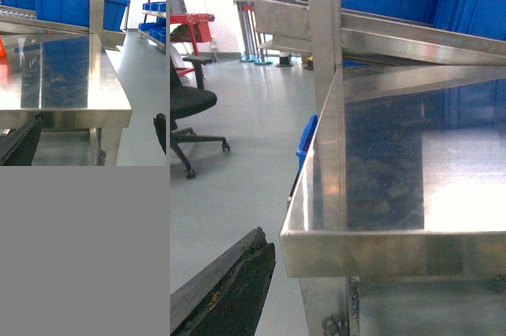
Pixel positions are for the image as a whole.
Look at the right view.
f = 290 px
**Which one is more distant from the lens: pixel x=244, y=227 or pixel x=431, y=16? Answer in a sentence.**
I think pixel x=244, y=227.

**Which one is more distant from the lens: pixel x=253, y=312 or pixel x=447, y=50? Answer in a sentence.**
I think pixel x=447, y=50.

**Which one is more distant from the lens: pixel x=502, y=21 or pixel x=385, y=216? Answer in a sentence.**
I think pixel x=502, y=21.

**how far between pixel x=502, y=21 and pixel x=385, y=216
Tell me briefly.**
roughly 72.3 centimetres

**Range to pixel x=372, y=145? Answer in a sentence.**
That's 30.9 centimetres.

